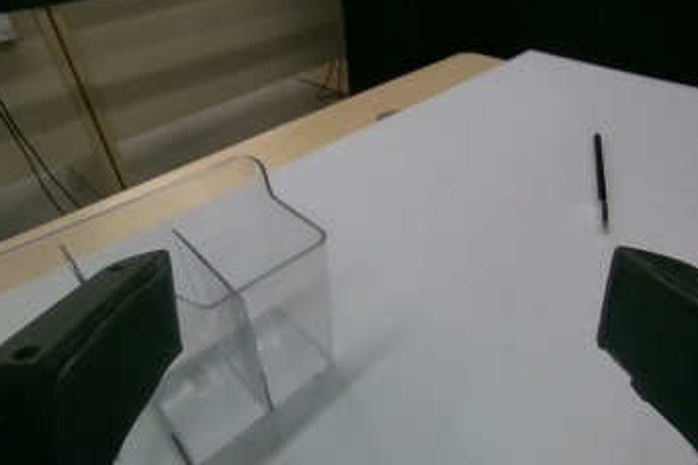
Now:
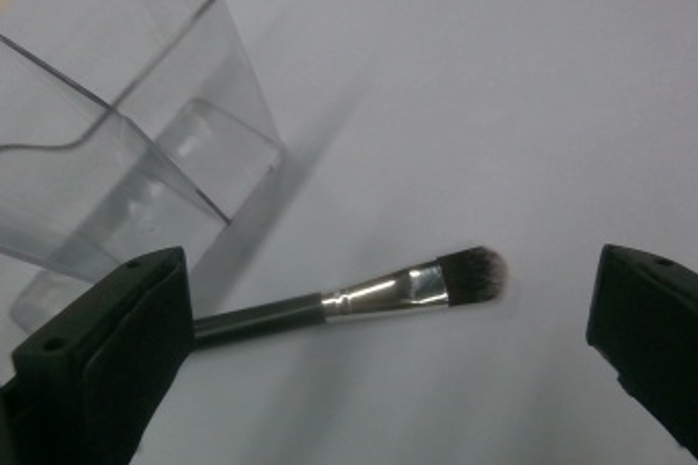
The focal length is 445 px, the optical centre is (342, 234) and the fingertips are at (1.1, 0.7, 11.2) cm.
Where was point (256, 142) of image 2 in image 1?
[312, 351]
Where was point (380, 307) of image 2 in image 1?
out of view
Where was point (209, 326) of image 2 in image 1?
out of view
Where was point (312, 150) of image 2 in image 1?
[355, 367]
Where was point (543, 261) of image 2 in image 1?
out of view
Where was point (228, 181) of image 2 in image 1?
[281, 376]
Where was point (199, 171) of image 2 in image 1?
[265, 358]
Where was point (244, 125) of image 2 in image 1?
[308, 333]
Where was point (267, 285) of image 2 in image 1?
out of view
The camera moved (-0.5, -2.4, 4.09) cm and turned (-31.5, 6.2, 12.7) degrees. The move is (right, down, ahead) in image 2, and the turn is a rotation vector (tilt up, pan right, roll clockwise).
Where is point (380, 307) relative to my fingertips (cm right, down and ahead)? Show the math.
In image 1: out of view, so can't triangulate
Depth ≈ 16.8 cm
Right of the camera = (x - centre x) × depth / focal length = (380 - 342) × 16.8 / 445 = 1.4 cm
Down from the camera = (y - centre y) × depth / focal length = (307 - 234) × 16.8 / 445 = 2.8 cm
From the fingertips = (right, down, depth) - fingertips = (1.4, 2.8, 16.8) - (1.1, 0.7, 11.2) = (0.3, 2.1, 5.6) cm
Between the fingers? no
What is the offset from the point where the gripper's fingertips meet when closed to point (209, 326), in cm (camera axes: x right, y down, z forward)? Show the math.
In image 1: out of view, so can't triangulate
Depth ≈ 16.3 cm
Right of the camera = (x - centre x) × depth / focal length = (209 - 342) × 16.3 / 445 = -4.9 cm
Down from the camera = (y - centre y) × depth / focal length = (326 - 234) × 16.3 / 445 = 3.4 cm
From the fingertips = (right, down, depth) - fingertips = (-4.9, 3.4, 16.3) - (1.1, 0.7, 11.2) = (-6.0, 2.7, 5.1) cm
Between the fingers? no
